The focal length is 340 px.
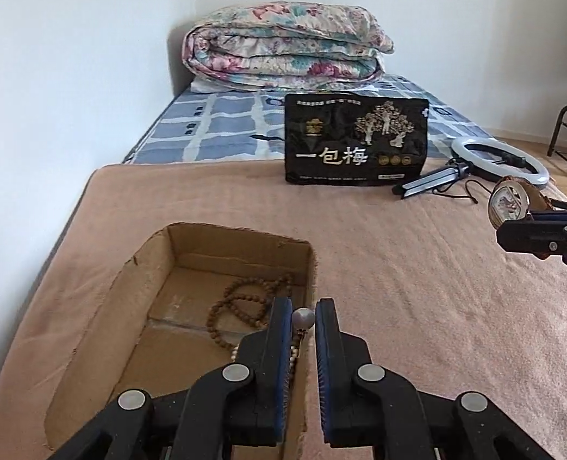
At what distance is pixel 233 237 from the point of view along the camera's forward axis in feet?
1.121

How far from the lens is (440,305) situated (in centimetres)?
33.6

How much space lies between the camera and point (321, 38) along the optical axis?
1.003 m

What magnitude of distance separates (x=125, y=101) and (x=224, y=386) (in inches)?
30.00

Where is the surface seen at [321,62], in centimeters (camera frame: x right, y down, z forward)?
(12.8, -58.9, 106.7)

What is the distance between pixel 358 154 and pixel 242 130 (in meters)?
0.357

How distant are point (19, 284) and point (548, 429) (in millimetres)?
600

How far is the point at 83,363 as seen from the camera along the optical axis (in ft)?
0.710

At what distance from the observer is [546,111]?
164.4cm

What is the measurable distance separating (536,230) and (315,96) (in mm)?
390

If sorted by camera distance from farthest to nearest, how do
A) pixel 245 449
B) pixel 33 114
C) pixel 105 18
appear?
pixel 105 18 > pixel 33 114 > pixel 245 449

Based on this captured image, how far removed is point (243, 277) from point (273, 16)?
94.4 centimetres

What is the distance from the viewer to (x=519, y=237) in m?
0.153

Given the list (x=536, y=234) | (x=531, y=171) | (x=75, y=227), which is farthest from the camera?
(x=531, y=171)

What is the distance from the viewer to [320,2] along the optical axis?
1.301 metres

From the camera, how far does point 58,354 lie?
269 millimetres

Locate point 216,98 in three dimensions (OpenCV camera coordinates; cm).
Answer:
(-22.4, -43.3, 103.0)

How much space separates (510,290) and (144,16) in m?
0.976

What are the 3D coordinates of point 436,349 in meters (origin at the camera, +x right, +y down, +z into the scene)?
(0.150, 0.119, 0.291)

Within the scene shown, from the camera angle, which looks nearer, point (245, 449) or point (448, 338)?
point (245, 449)

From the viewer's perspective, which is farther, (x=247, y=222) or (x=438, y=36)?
(x=438, y=36)

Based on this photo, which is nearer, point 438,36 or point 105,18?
point 105,18

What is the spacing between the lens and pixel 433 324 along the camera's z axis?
0.316 m
